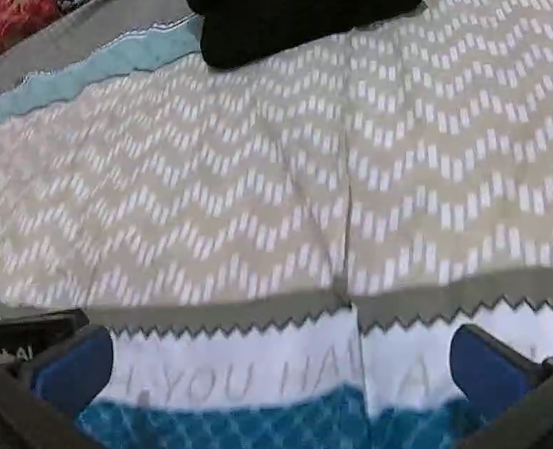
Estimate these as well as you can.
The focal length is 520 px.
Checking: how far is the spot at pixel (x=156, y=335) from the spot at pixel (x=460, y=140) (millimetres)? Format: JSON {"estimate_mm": 193}
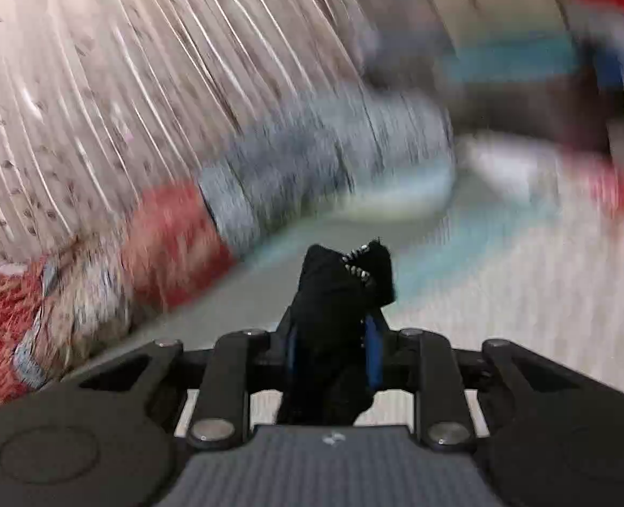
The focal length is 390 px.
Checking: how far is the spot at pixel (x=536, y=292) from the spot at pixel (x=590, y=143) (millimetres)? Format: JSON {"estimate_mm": 345}
